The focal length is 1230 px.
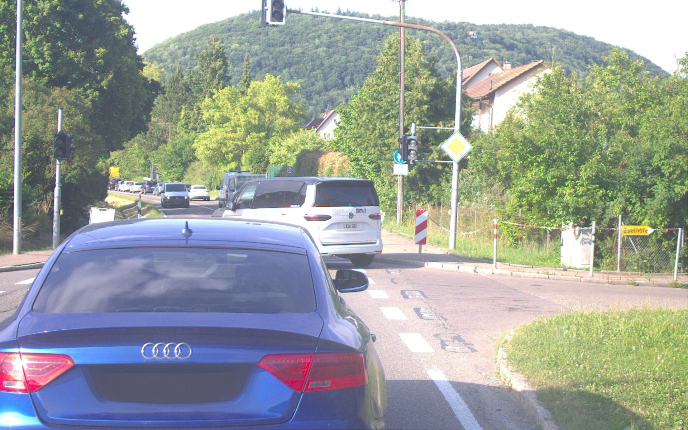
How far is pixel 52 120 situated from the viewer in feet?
151

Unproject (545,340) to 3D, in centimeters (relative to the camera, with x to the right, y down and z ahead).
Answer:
(200, 127, 1201)

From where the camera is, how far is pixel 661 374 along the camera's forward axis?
33.1 feet

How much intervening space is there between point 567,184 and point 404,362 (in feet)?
56.8

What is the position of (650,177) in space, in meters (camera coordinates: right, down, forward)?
(7.00, -0.76, 27.82)

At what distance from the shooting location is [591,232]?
91.4ft

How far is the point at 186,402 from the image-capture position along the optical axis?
468 centimetres

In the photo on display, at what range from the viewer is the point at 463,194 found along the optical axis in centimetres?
4502

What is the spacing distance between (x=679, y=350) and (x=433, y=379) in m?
2.98

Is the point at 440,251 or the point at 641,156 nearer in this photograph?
the point at 641,156

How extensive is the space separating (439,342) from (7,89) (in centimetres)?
5798

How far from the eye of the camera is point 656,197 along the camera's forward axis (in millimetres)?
27622

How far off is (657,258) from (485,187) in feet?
59.1

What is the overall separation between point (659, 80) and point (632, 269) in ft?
15.1

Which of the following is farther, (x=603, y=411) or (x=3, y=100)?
(x=3, y=100)

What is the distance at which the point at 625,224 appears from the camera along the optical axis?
2798cm

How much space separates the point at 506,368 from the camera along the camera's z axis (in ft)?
35.3

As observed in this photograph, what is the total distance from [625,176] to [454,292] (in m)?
9.68

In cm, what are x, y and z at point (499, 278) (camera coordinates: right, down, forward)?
(312, 133, 2429)

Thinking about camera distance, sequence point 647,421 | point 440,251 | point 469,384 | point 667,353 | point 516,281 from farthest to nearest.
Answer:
point 440,251, point 516,281, point 667,353, point 469,384, point 647,421

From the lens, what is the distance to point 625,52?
93.2 feet

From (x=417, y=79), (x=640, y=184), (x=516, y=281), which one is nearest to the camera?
(x=516, y=281)

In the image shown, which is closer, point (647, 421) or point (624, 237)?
point (647, 421)
